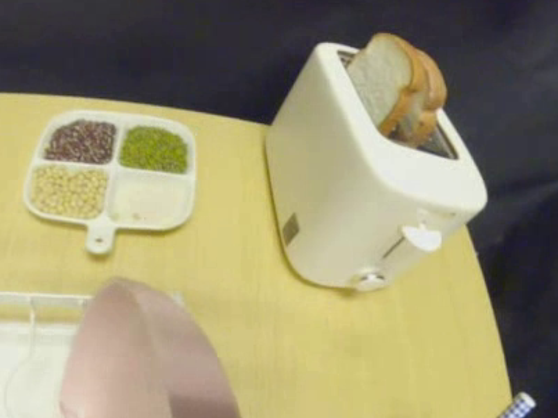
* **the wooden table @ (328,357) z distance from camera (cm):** 39
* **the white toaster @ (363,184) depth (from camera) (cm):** 33
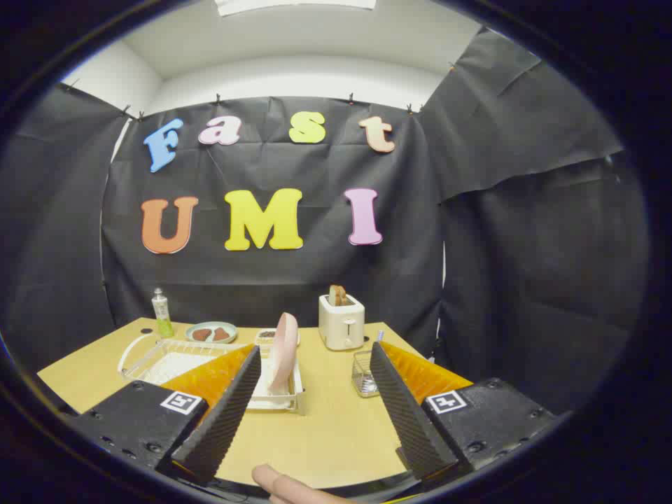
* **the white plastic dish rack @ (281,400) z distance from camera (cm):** 32
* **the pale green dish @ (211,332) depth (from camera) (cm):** 71
